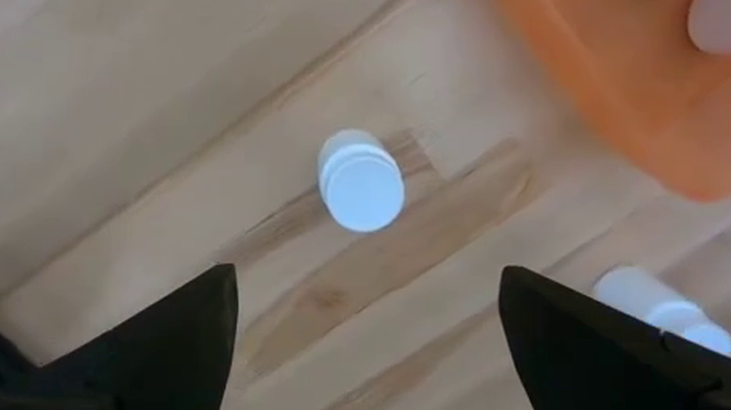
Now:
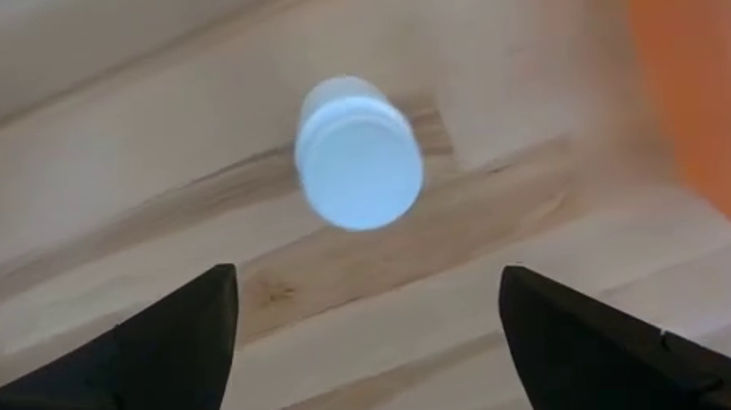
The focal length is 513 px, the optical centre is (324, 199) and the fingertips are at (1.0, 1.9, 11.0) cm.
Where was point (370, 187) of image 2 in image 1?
[372, 201]
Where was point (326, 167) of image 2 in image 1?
[341, 198]
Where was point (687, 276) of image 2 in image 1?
[644, 219]
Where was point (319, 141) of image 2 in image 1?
[332, 180]
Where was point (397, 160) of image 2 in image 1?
[384, 180]
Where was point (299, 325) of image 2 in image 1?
[352, 320]
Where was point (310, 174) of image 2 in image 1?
[332, 205]
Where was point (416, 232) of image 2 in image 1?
[423, 231]
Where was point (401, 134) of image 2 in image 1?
[386, 164]
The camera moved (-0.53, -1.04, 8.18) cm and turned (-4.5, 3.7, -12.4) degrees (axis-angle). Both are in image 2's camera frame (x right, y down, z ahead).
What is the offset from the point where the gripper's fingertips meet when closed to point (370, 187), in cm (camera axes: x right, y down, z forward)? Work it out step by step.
Match in image 1: (372, 201)
Lens distortion: small
With the camera's turn undone = (372, 201) rotated by (4.5, -3.7, 12.4) degrees = (342, 168)
Disparity in x = 342 - 370 = -28 px
Pixels from centre = 342 - 324 = 18 px
Depth = (focal length * move right - pixels from centre * move ahead) / disparity = (513 * (-0.53) - 18 * 8.18) / (-28) = (-271.89 - 147.24) / (-28) = -419.13 / (-28) = 15.0 cm
Right of the camera = (x - centre x) * depth / focal length = (370 - 324) * 15.0 / 513 = 1.3 cm
Down from the camera = (y - centre y) * depth / focal length = (187 - 199) * 15.0 / 513 = -0.4 cm
Offset = (right, down, depth) - fingertips = (1.3, -0.4, 15.0) - (1.0, 1.9, 11.0) = (0.3, -2.3, 4.0) cm
Between the fingers? no
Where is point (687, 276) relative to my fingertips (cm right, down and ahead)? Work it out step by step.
Match in image 1: (644, 219)
Lens distortion: small
With the camera's turn undone = (644, 219) rotated by (4.5, -3.7, 12.4) degrees = (592, 241)
Disparity in x = 592 - 687 = -95 px
Pixels from centre = 592 - 324 = 268 px
Depth = (focal length * move right - pixels from centre * move ahead) / disparity = (513 * (-0.53) - 268 * 8.18) / (-95) = (-271.89 - 2192.24) / (-95) = -2464.13 / (-95) = 25.9 cm
Right of the camera ≈ 18.6 cm
Down from the camera ≈ 3.9 cm
Offset = (right, down, depth) - fingertips = (18.6, 3.9, 25.9) - (1.0, 1.9, 11.0) = (17.6, 2.0, 14.9) cm
Between the fingers? no
